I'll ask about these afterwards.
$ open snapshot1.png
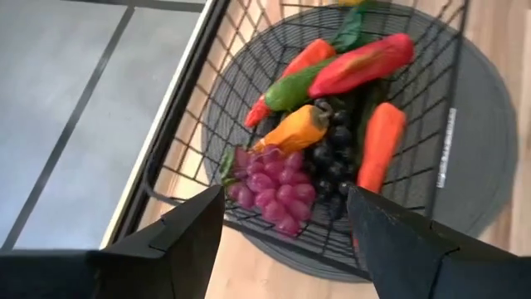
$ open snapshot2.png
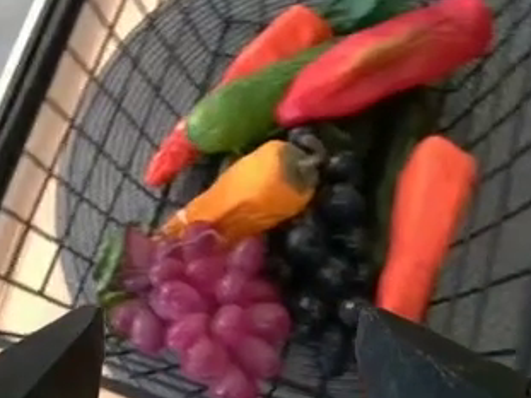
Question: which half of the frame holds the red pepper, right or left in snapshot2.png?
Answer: right

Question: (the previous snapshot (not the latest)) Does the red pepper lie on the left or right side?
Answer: right

